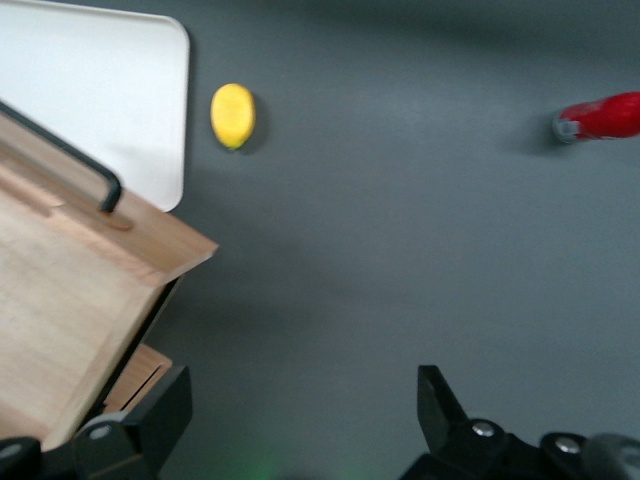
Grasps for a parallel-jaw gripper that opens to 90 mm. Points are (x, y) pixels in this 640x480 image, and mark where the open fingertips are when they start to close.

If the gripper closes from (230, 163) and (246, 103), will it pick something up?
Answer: No

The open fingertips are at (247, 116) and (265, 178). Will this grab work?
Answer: No

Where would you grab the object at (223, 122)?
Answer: [[210, 116], [262, 119]]

